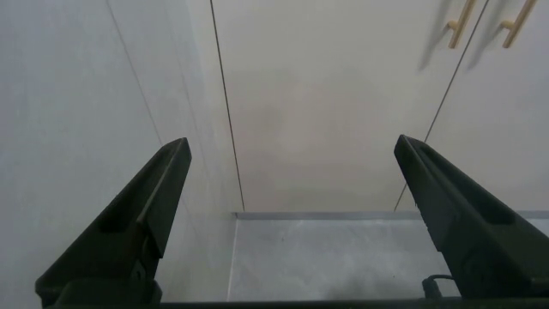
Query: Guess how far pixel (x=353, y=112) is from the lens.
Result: 509 mm.
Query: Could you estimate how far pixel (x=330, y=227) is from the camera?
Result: 793 mm.
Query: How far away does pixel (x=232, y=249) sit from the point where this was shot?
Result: 730 mm.
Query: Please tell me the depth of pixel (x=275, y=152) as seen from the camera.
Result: 598 mm.
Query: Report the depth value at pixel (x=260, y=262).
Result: 722 mm.
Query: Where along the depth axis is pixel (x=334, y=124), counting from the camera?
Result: 533 mm.
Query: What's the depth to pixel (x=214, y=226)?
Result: 552 mm.
